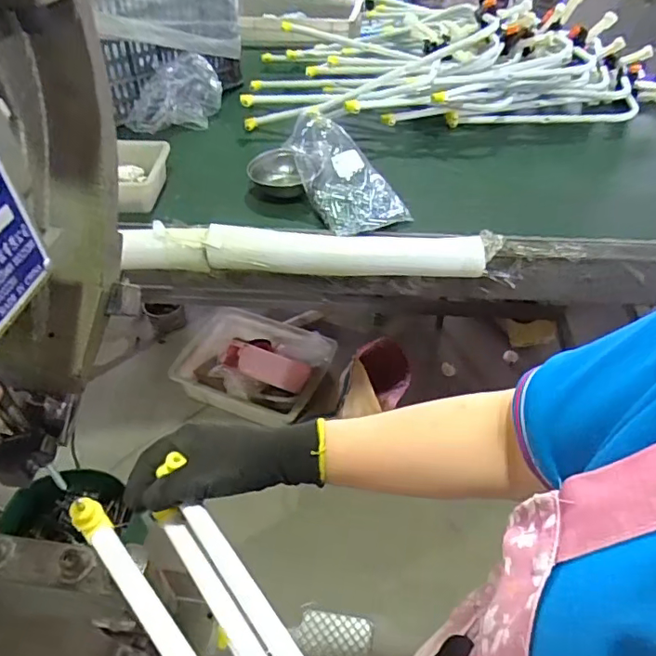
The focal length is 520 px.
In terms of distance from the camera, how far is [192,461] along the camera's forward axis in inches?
16.53

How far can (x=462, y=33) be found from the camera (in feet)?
4.422

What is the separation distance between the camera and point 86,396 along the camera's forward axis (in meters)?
1.715

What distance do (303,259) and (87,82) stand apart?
2.151 ft

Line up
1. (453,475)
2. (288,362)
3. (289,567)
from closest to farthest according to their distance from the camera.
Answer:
(453,475)
(289,567)
(288,362)

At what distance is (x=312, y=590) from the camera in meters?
1.388

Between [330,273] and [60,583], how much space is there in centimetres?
62.6

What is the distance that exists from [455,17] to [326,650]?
1661mm

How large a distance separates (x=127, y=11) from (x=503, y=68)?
87.3cm

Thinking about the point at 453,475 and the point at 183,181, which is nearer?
the point at 453,475

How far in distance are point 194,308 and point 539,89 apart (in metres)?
1.311

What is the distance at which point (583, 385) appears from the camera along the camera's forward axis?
308 mm

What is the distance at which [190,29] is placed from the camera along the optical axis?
3.916 ft

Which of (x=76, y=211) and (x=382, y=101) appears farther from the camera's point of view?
(x=382, y=101)

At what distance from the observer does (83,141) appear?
0.291 meters

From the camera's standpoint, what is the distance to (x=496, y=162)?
1.241 m

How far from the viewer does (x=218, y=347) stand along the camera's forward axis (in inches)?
67.42

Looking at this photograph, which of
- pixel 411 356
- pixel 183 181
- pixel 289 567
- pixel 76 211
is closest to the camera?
pixel 76 211

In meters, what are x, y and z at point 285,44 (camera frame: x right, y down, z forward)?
(-0.130, -0.878, 1.628)

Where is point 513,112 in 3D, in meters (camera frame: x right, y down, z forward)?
(0.493, -0.571, 1.378)

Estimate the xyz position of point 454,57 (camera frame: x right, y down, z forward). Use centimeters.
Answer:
(31.3, -66.6, 128.2)

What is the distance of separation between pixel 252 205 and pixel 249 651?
830 mm

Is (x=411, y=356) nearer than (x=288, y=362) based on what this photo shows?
No
